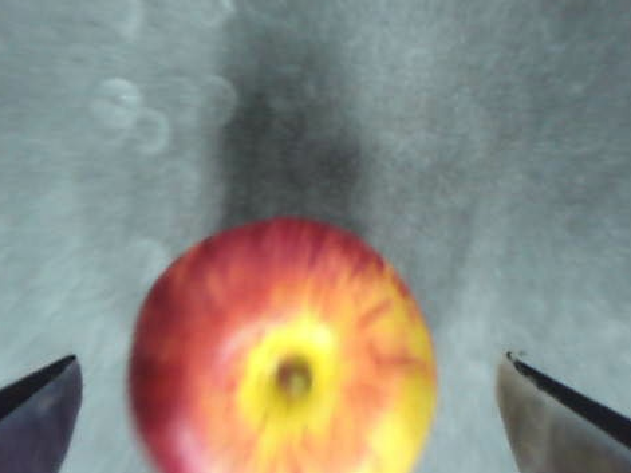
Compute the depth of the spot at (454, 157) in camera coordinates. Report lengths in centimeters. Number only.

19.2

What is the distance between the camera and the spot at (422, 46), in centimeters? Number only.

19.1

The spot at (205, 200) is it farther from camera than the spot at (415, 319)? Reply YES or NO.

YES

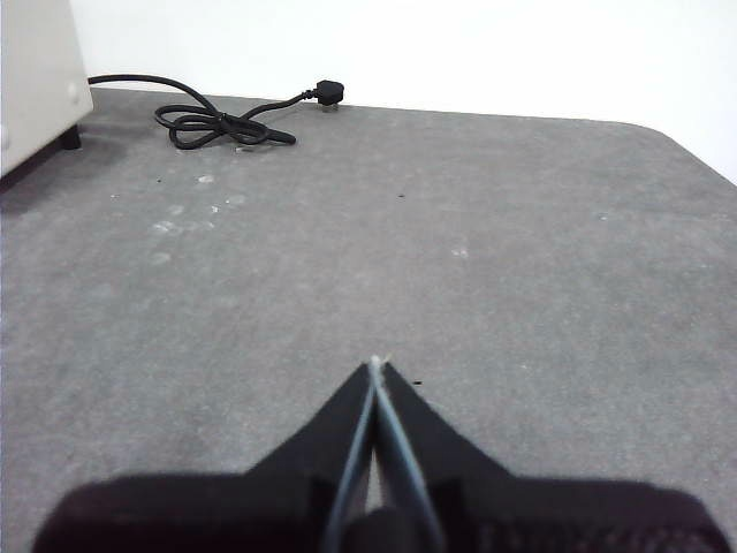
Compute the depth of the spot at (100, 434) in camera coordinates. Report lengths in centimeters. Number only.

24.6

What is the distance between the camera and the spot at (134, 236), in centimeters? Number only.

39.4

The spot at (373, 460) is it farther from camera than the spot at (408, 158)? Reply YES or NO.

NO

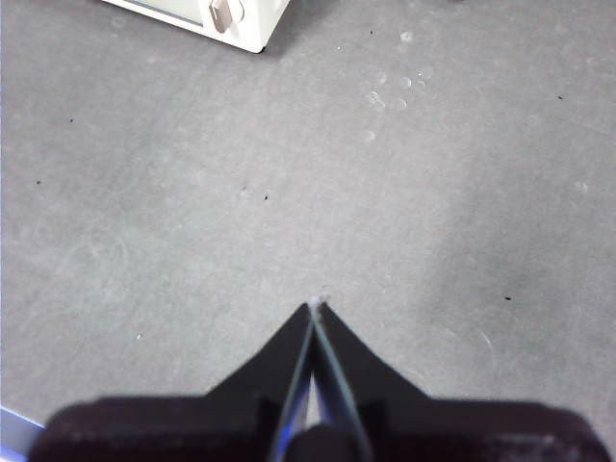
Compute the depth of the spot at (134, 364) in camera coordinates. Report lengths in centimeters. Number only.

37.0

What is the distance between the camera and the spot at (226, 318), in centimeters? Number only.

38.7

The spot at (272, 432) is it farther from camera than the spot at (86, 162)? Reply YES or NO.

NO

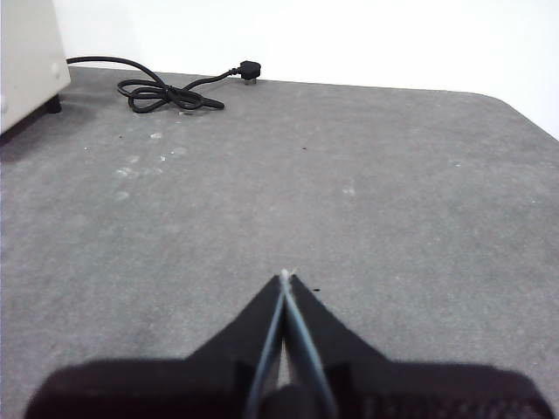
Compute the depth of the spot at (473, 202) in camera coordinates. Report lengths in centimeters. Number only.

40.8

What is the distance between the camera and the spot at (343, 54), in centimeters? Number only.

69.2

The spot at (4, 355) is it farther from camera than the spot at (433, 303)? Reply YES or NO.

NO

